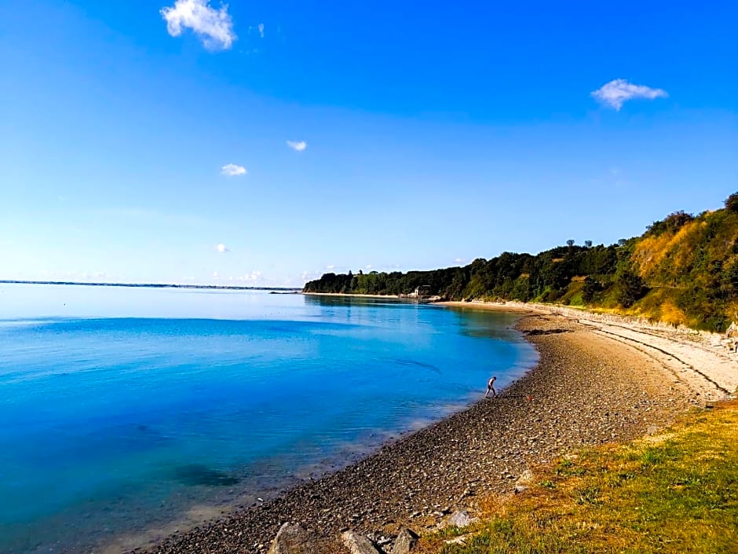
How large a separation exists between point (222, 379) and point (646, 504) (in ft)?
95.3

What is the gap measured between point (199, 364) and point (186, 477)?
25.5 metres

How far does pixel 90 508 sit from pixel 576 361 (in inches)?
1398

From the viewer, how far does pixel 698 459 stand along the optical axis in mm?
11266

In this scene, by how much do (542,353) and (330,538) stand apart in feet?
127

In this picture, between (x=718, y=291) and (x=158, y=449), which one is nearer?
(x=158, y=449)

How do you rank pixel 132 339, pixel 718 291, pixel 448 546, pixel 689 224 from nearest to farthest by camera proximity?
pixel 448 546 → pixel 718 291 → pixel 132 339 → pixel 689 224

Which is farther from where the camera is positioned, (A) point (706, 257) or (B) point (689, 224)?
(B) point (689, 224)

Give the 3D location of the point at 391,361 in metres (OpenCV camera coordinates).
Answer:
(2.15, 8.15, 41.59)

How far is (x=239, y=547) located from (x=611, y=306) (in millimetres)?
83660

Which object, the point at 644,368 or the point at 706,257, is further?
the point at 706,257

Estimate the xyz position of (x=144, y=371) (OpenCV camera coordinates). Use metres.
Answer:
(-18.41, 7.71, 35.41)

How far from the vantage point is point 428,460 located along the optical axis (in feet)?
51.8

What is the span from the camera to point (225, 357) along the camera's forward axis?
4272cm

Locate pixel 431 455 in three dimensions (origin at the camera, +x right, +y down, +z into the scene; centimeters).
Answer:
(235, 671, 1628)

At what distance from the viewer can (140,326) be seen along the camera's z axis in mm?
72500

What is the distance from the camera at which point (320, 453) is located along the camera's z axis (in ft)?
57.4

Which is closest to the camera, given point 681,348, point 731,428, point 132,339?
point 731,428

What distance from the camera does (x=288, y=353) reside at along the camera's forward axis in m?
46.8

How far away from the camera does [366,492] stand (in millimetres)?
13234

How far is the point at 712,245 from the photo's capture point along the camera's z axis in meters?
58.8

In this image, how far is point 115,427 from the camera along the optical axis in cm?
2141

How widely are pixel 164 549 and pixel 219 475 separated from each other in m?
4.57
